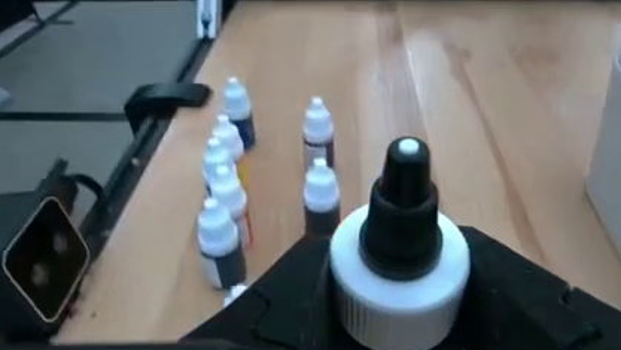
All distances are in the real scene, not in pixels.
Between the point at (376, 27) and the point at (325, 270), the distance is 17.4 inches.
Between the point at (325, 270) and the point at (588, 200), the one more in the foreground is the point at (325, 270).
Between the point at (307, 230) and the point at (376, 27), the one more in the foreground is the point at (307, 230).
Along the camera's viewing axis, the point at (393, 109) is 14.3 inches out.
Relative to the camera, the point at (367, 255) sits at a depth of 3.5 inches.
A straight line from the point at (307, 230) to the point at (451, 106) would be 6.7 inches long.
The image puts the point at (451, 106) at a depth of 14.2 inches.
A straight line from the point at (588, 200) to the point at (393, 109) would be 5.9 inches long.
